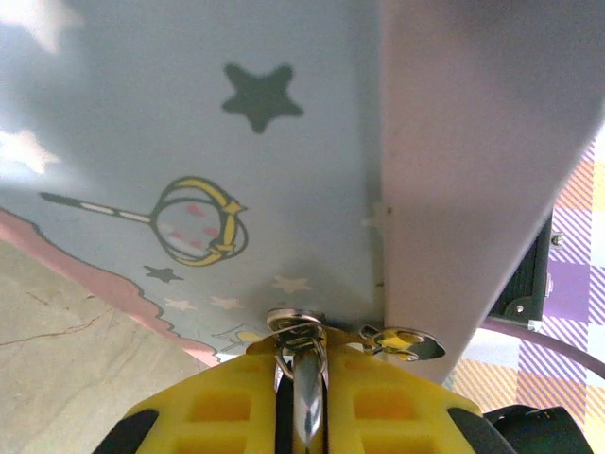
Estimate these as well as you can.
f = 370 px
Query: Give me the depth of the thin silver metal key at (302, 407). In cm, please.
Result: approximately 6.1 cm
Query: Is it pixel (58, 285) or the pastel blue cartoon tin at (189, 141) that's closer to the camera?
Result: the pastel blue cartoon tin at (189, 141)
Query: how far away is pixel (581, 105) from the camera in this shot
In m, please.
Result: approximately 0.036 m
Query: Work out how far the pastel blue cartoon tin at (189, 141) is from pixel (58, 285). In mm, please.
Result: approximately 67 mm
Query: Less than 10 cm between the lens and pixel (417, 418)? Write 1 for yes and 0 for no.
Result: 1
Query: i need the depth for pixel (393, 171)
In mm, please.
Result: approximately 46 mm
